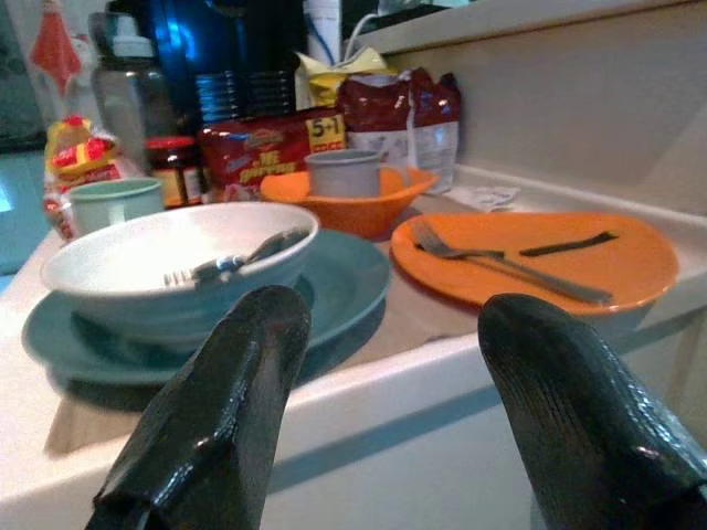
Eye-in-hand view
Would you say the dark flat strip located at [570, 245] sits under 50 centimeters away from the camera? Answer yes or no. yes
Range to the spot at pixel [346, 452]? about 26.6 centimeters
Going by depth from the camera, is the spot at pixel [263, 216] the nearer one relative to the spot at pixel [355, 431]? Answer yes or no. no
The dark flat strip located at [570, 245] from the spot at pixel [346, 452], distance? about 26.0 centimeters
Depth estimate for the spot at pixel [399, 28], please. about 67.3 centimeters
Estimate, in the real 3D scene, the distance from the spot at pixel [263, 216] to the spot at pixel [460, 431]. about 20.6 centimeters
i need the depth for the spot at pixel [341, 428] about 24.5 centimeters
From the viewpoint of this shot, is the spot at pixel [460, 431] under 19 centimeters away? Answer yes or no. no
